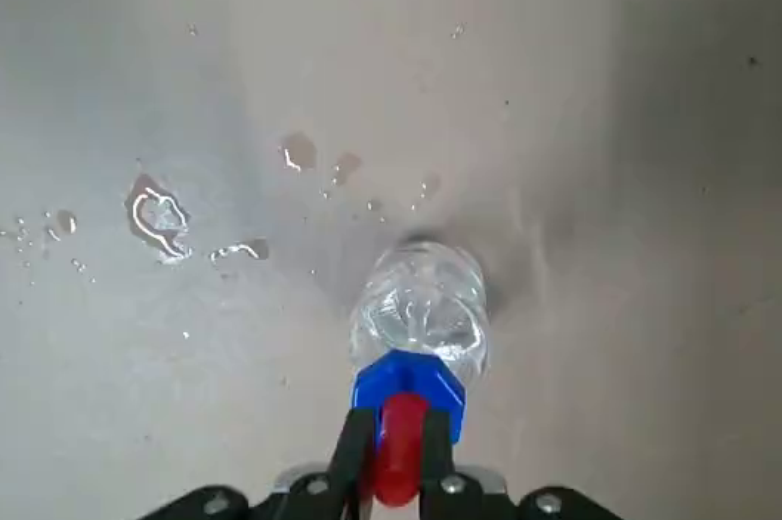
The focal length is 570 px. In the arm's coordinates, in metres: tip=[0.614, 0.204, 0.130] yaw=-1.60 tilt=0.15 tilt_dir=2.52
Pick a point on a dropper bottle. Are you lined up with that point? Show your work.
Dropper bottle: at (422, 309)
Spot straight below the gripper: (402, 437)
Error right in the image ≈ -0.001 m
Error up in the image ≈ 0.012 m
Image right, in the arm's axes = (cos(yaw), sin(yaw)) = (cos(-1.60), sin(-1.60)) = (-0.029, -1.000)
Image up, in the arm's axes = (-sin(yaw), cos(yaw)) = (1.000, -0.029)
Move = error right × image right + error up × image up = -0.001 × (-0.029, -1.000) + 0.012 × (1.000, -0.029) = (0.012, 0.001) m
Goal = tip + move = (0.614, 0.204) + (0.012, 0.001) = (0.626, 0.205) m
Length of the move = √(0.012² + 0.001²) = 0.012 m
Lined up (within 0.02 m)? 0.012 < 0.02, so yes
